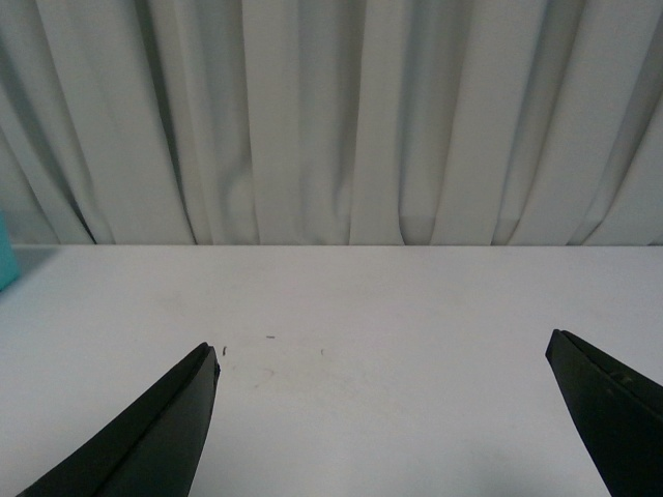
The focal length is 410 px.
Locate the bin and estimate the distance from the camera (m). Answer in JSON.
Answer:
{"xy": [5, 264], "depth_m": 0.591}

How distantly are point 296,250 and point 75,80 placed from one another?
0.36 metres

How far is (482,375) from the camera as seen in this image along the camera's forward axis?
0.43 meters

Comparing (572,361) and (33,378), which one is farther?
(33,378)

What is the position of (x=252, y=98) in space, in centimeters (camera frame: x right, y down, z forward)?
(-9.6, -18.6, 49.5)

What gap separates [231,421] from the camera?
1.271ft

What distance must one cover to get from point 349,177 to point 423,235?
0.14 meters

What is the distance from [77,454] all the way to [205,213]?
1.809 feet

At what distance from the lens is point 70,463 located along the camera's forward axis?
6.4 cm

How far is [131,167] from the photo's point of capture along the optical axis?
54.8 centimetres

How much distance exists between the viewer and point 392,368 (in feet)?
1.45

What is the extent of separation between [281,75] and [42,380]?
42.5 cm

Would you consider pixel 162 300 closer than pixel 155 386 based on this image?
No

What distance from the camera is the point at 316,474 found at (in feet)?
1.13

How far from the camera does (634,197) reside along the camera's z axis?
1.847 ft

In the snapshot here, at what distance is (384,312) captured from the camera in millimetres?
537

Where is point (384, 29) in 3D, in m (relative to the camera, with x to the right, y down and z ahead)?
(0.058, -0.247, 0.451)

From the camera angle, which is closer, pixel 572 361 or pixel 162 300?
pixel 572 361
